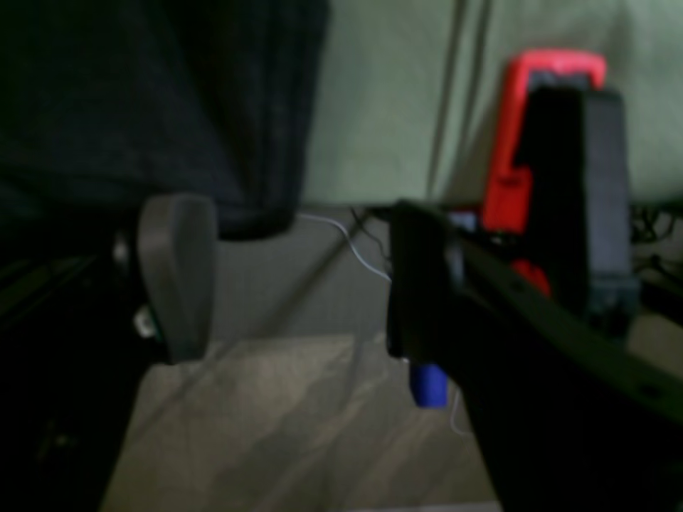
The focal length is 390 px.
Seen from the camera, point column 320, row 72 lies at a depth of 0.12 metres.
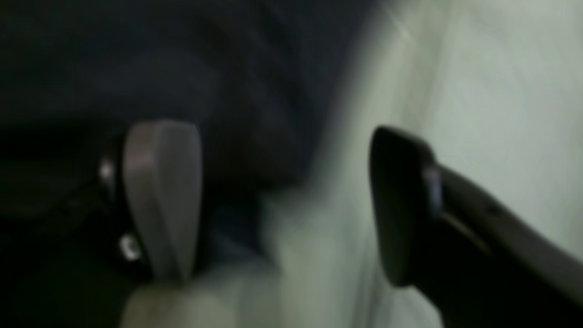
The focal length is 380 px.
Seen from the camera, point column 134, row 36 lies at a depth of 0.17 metres.
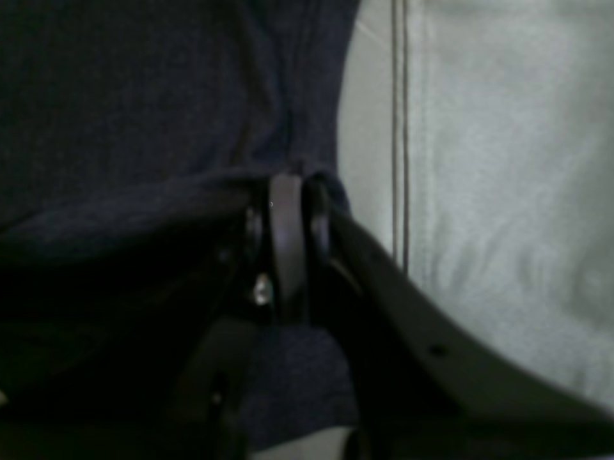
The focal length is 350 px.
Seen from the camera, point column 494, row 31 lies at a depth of 0.19 metres.
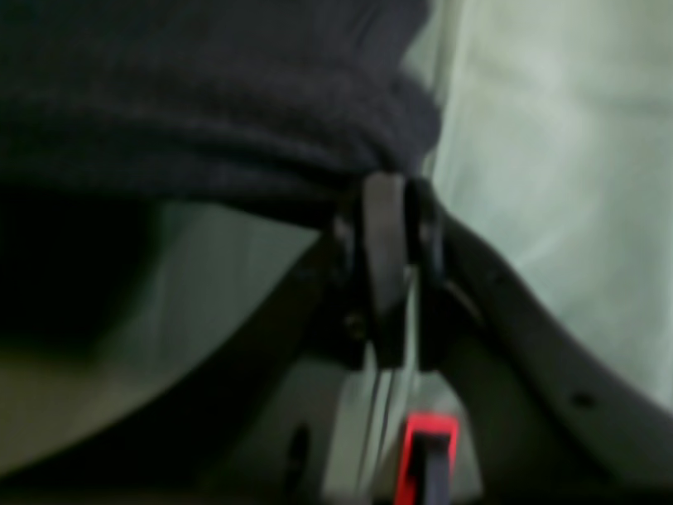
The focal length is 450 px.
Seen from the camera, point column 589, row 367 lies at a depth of 0.06 metres.
